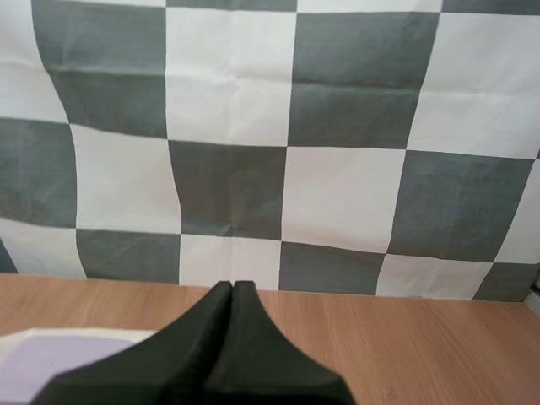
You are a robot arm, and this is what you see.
| viewer distance to the surface at (369, 48) | 37 centimetres. |
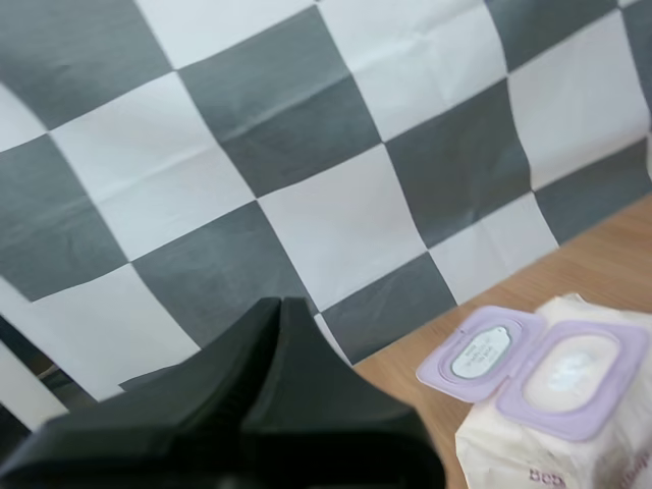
| viewer distance to the surface at (62, 50) | 37 centimetres. |
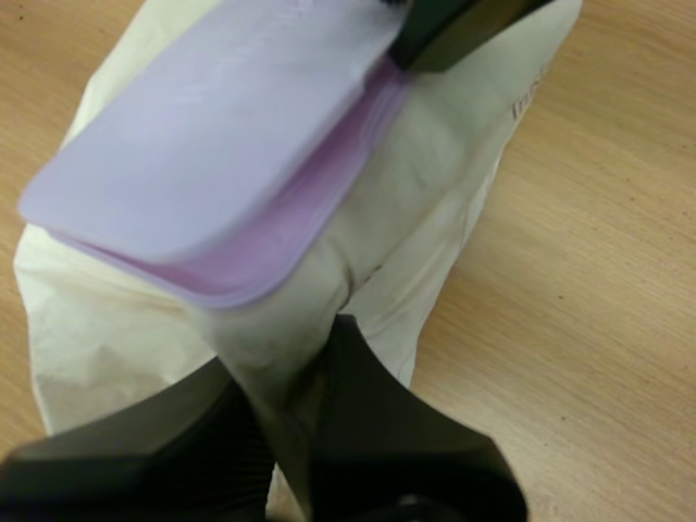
| viewer distance to the surface at (498, 257) | 15 centimetres. |
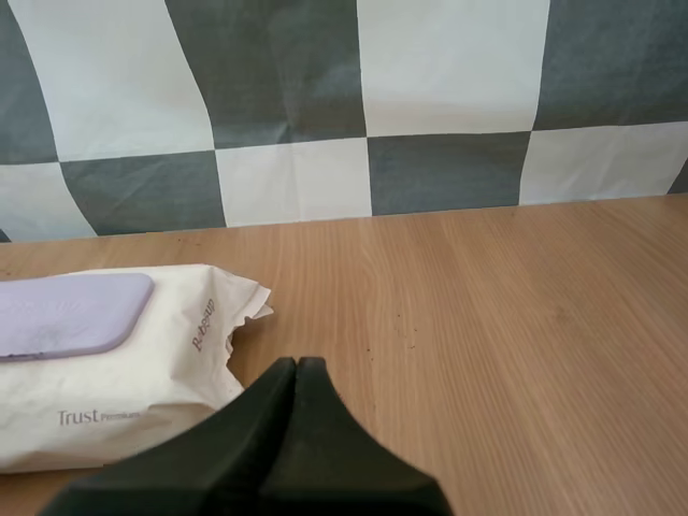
| viewer distance to the surface at (595, 373) | 26 centimetres. |
